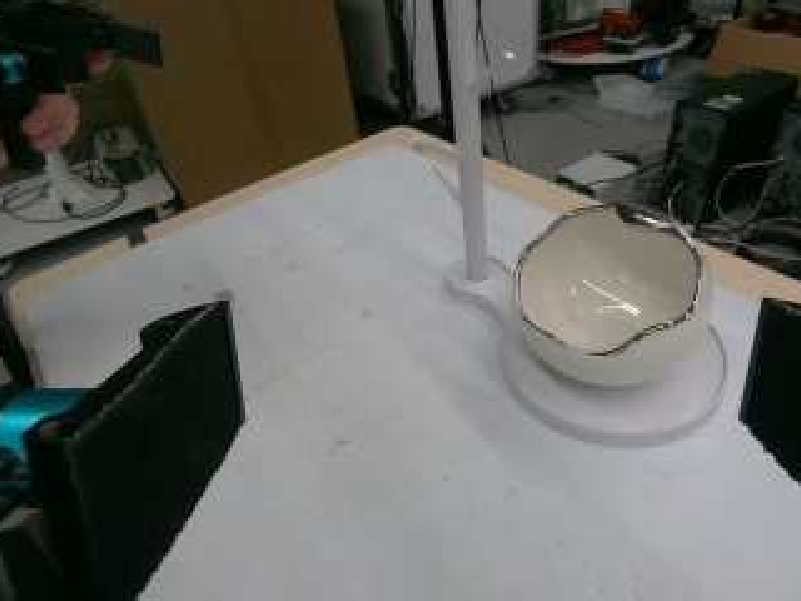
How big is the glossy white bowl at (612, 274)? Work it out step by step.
True size ≈ 12.4 cm
Edges: (514, 294), (712, 294)
Size in pixels = 712 - 514 = 198 px
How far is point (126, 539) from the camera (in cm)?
6.2
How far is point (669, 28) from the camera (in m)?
2.77
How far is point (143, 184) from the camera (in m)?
2.14
